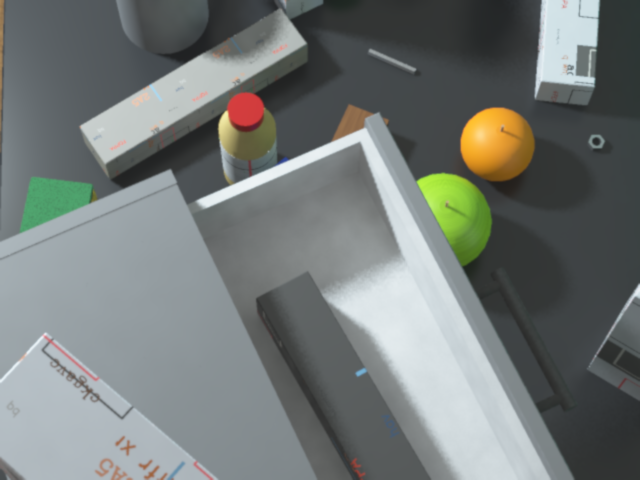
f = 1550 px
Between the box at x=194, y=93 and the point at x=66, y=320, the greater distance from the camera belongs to the box at x=194, y=93.
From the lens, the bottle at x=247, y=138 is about 129.5 cm away.
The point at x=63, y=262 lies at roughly 107.5 cm from the camera.
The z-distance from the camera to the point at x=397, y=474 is 107.6 cm.
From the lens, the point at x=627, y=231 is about 138.1 cm away.
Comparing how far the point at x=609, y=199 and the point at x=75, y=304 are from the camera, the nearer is the point at x=75, y=304.
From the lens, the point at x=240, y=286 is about 116.0 cm away.
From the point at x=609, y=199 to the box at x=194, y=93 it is 38.3 cm.
